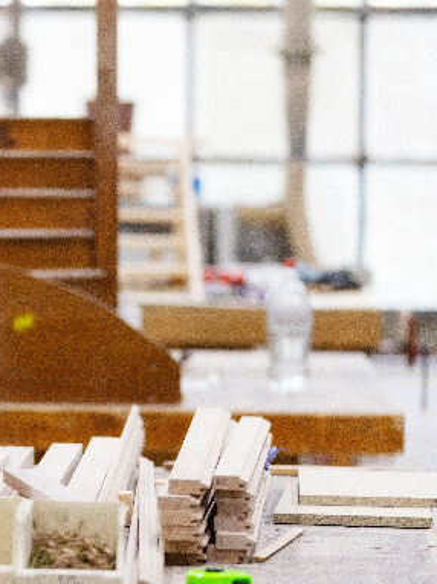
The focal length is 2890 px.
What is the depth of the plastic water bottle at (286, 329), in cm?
734.2
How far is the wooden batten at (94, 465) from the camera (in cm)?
418.0
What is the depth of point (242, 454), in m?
3.984
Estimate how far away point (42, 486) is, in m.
3.949
